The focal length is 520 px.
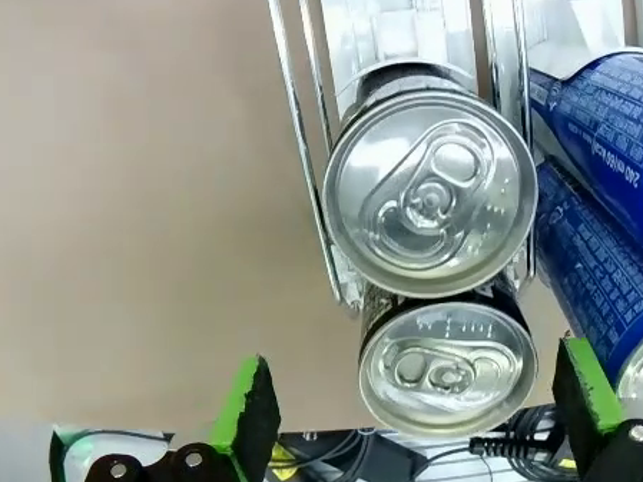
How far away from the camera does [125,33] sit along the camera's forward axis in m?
0.231

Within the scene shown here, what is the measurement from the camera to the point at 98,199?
0.273m

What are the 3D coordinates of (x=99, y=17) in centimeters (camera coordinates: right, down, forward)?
(-11.4, -11.0, 22.8)

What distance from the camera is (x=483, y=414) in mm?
146

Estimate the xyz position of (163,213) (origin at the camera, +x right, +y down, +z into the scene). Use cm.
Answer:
(-8.5, -1.4, 27.2)

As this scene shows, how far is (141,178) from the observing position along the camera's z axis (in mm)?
264

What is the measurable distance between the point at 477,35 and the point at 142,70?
16.1cm

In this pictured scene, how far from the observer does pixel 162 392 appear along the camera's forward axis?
1.090 ft

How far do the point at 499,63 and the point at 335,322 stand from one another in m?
0.163

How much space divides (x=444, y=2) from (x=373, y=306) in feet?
0.444

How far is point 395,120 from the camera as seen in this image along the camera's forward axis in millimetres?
114

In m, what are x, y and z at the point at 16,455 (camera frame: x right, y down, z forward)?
(-1.457, 1.013, 2.007)

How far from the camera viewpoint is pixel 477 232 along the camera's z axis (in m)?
0.120

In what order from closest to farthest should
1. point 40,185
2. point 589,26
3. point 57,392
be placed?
point 589,26 → point 40,185 → point 57,392

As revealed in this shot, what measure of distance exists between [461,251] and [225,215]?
0.552 ft

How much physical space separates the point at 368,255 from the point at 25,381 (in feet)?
1.152

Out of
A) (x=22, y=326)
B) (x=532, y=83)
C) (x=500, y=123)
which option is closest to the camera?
(x=500, y=123)

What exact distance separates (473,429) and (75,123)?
0.242m

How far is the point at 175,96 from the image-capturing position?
0.243 metres

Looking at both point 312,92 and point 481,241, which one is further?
point 312,92

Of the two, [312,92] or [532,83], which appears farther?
[312,92]

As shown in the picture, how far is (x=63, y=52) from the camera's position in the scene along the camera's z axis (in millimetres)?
238

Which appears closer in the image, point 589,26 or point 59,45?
point 589,26
